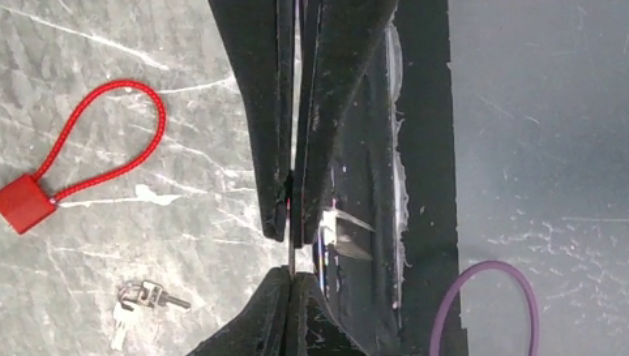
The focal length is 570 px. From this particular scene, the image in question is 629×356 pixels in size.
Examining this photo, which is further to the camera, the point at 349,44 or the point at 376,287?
the point at 376,287

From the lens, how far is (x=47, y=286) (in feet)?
1.367

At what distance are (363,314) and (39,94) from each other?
0.304 m

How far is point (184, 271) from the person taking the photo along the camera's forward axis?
17.28 inches

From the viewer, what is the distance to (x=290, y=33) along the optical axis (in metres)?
0.102

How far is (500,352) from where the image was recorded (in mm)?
497

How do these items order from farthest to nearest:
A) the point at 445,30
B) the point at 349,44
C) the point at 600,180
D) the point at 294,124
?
1. the point at 600,180
2. the point at 445,30
3. the point at 294,124
4. the point at 349,44

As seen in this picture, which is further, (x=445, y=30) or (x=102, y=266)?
(x=445, y=30)

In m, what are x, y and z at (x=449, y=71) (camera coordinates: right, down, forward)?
(0.114, -0.089, 0.480)

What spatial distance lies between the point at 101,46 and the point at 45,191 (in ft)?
0.375

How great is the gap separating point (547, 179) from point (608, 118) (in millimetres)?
85

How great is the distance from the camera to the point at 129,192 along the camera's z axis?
42.9 cm

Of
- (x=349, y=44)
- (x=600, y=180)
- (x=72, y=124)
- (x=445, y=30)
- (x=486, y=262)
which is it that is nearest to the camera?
(x=349, y=44)

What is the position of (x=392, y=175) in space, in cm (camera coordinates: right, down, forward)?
(6.5, -0.2, 47.2)

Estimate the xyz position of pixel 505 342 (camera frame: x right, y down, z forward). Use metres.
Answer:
(0.173, 0.149, 0.499)

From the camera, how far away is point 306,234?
0.433 ft

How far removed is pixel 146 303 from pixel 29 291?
85 millimetres

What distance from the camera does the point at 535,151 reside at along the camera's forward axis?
0.502m

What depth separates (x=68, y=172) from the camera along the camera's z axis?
1.374 ft

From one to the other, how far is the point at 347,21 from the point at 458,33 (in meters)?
0.414

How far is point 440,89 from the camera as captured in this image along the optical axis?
0.479 m

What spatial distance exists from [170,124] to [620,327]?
453mm

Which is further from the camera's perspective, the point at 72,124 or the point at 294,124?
the point at 72,124
